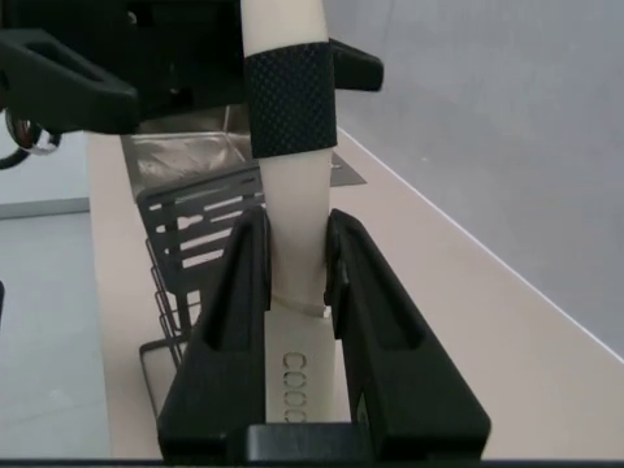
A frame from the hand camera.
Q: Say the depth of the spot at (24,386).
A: 108.8 cm from the camera.
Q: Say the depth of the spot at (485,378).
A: 47.5 cm from the camera.
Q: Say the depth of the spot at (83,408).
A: 105.5 cm from the camera.
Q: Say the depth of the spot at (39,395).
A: 107.2 cm from the camera.
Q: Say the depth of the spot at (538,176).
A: 59.1 cm from the camera.
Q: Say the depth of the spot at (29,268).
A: 142.4 cm from the camera.
